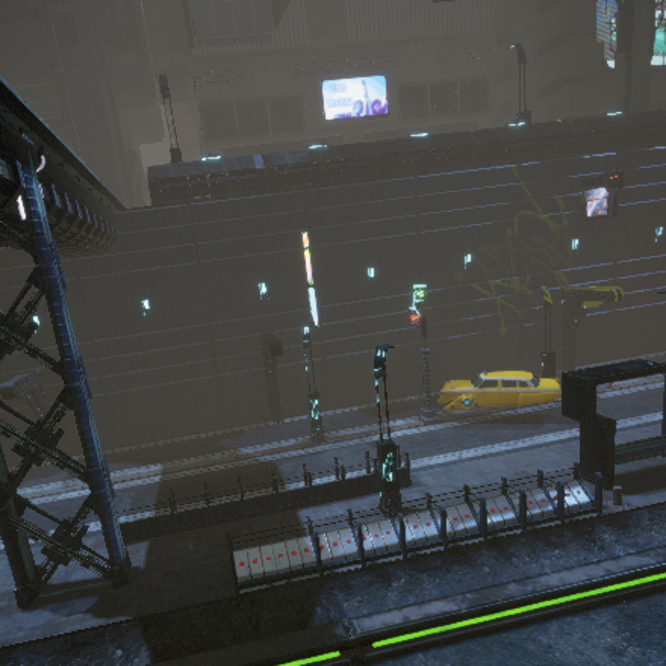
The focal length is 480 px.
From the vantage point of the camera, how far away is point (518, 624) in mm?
11834

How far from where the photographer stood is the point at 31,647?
1050cm

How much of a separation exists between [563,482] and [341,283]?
50.4 ft

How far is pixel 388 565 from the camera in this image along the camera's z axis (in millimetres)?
12998

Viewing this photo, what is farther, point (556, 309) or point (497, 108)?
point (497, 108)

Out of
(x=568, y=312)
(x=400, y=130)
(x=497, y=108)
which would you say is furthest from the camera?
(x=497, y=108)

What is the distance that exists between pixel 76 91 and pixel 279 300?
24215 mm

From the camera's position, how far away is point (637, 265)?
31866 millimetres

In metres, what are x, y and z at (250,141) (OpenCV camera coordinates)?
(-6.77, -14.75, 39.47)

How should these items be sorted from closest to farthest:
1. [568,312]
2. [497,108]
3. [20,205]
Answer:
[20,205]
[568,312]
[497,108]

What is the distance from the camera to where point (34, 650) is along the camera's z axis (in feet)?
34.4

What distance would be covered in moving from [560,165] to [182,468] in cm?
2595

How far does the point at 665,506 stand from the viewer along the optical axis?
15.2m

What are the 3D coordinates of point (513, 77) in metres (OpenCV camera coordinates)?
(15.18, -21.69, 47.38)

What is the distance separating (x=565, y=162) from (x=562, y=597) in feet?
80.2

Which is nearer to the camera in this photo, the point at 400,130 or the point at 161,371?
the point at 161,371

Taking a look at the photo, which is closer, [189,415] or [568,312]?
[189,415]

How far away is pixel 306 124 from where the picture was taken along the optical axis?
4058 centimetres

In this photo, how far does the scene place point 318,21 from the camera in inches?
1582

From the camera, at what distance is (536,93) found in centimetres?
4522

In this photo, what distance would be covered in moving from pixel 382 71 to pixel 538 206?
64.8 ft

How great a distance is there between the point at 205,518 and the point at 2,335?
28.0 ft

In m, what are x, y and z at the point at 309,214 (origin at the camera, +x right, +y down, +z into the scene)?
(-1.42, -6.02, 26.15)
